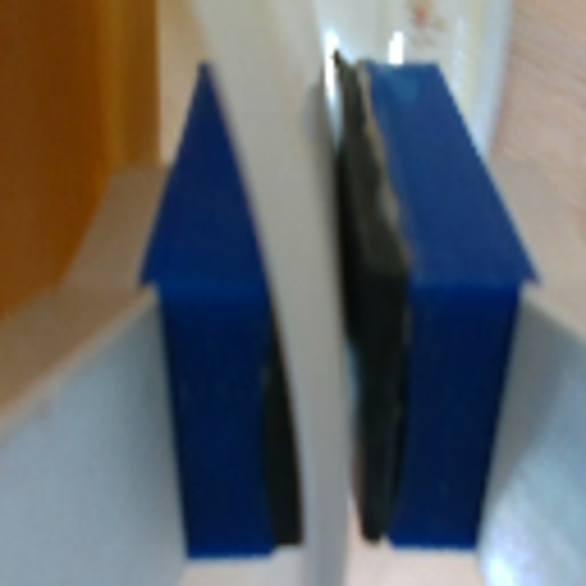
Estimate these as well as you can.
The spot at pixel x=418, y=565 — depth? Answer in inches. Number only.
11.5
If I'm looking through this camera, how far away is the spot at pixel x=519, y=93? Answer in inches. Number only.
8.1
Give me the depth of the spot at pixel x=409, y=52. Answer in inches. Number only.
7.9
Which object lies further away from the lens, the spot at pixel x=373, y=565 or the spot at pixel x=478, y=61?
spot at pixel x=373, y=565
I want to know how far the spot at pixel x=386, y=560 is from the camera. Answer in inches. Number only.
11.6
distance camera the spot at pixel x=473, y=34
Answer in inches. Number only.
7.8
